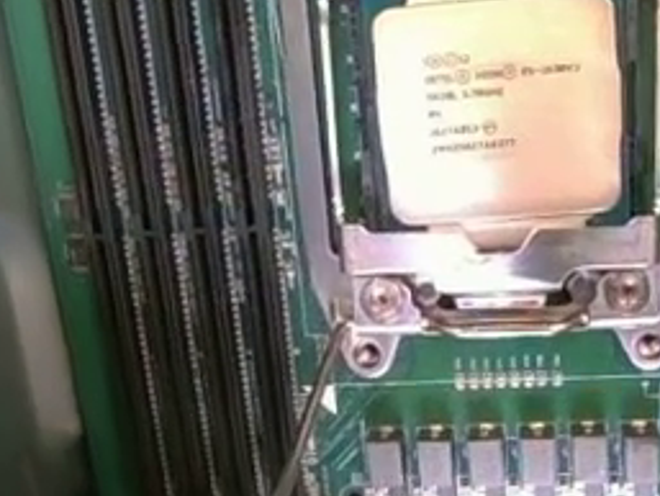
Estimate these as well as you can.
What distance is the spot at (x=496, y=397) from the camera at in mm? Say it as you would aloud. One hundred ninety-nine millimetres
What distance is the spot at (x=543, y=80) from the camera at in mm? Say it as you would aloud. One hundred seventy-seven millimetres
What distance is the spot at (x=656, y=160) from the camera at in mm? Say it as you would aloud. One hundred seventy-eight millimetres
